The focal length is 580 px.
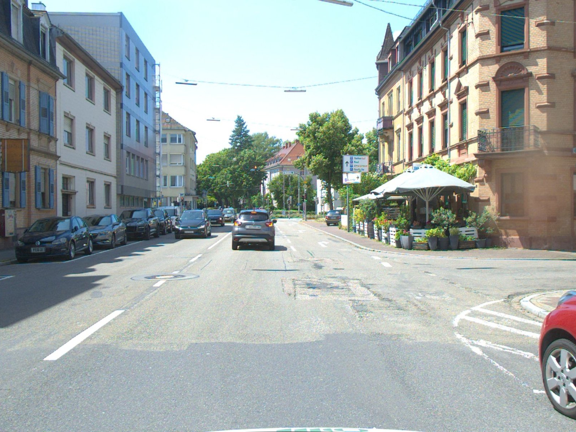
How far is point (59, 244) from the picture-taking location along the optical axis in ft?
62.8

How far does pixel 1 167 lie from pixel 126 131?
21159 mm

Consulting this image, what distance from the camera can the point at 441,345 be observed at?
6.96 metres

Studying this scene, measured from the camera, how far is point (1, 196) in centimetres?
2318

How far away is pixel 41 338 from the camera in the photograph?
7.14 m

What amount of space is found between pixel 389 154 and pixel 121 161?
68.0 ft

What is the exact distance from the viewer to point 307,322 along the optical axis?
8.19 metres

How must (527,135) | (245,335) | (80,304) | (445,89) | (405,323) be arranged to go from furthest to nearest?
(445,89) > (527,135) > (80,304) > (405,323) > (245,335)

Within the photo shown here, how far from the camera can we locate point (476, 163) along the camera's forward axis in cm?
2640

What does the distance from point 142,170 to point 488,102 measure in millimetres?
31534

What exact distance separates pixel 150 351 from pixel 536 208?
2179 centimetres

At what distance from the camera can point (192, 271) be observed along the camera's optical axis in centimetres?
1479

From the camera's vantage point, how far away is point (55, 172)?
94.2 feet

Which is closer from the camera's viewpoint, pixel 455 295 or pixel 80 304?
pixel 80 304

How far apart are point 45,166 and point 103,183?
9.97 metres

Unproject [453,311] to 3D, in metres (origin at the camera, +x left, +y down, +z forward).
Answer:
(-2.63, 1.45, 9.22)

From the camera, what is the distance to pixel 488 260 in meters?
19.3

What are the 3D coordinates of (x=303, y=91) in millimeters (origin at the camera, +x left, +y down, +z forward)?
(-939, -7209, 35214)

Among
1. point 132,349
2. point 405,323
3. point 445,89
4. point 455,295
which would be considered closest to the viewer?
point 132,349

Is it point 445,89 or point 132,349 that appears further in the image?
point 445,89

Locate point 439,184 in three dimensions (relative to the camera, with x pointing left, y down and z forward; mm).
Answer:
(-6672, -1333, 25578)

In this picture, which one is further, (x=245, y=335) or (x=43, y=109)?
(x=43, y=109)

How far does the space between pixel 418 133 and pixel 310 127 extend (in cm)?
2976
